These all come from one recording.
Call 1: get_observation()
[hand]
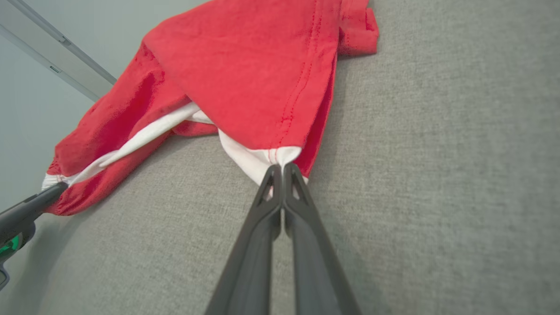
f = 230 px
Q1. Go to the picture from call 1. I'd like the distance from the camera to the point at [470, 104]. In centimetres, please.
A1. ~10.7cm

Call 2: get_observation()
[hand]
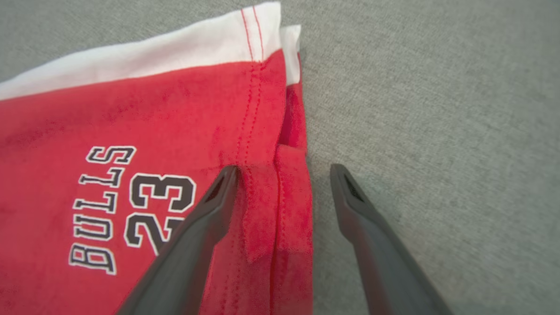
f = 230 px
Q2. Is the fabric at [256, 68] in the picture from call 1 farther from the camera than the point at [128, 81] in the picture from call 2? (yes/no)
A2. yes

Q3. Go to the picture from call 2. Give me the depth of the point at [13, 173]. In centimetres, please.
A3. ~12.2cm

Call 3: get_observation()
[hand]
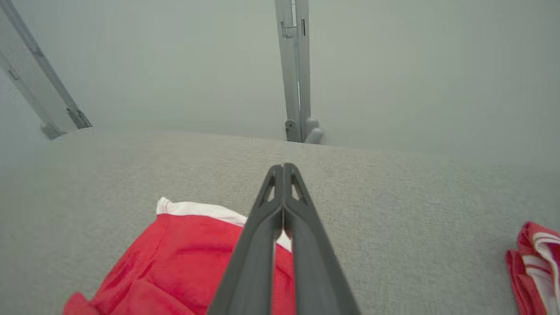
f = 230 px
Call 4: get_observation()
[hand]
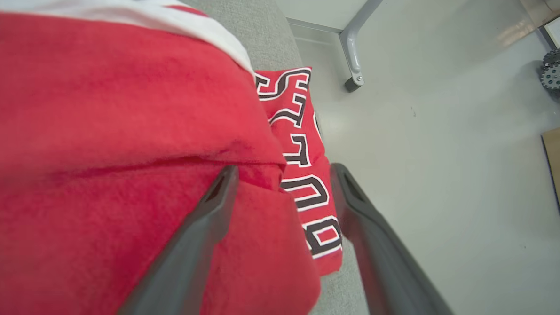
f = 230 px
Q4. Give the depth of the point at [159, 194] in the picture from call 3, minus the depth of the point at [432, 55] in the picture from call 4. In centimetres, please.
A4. -80.1cm

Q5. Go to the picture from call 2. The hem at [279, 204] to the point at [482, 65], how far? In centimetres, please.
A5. ~13.2cm

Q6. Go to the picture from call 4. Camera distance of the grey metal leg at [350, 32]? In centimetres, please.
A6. ~79.0cm

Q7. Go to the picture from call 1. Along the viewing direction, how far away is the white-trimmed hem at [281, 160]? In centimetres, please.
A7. ~11.3cm

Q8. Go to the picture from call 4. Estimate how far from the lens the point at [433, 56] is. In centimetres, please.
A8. ~112.0cm

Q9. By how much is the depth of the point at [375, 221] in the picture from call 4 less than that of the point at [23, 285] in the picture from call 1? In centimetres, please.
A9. 15.8cm

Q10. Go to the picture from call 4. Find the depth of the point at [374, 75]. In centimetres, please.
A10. ~91.1cm

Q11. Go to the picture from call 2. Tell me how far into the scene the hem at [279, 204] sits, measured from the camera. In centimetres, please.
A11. ~10.2cm

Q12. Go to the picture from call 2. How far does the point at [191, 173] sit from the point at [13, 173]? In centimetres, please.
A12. ~10.9cm

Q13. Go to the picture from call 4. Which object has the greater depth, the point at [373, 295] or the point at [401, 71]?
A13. the point at [401, 71]

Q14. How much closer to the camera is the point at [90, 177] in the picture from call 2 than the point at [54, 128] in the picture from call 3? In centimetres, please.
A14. 82.7cm

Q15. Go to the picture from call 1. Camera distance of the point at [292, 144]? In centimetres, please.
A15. ~11.8cm

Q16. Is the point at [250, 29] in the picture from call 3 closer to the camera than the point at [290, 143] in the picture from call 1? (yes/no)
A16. no

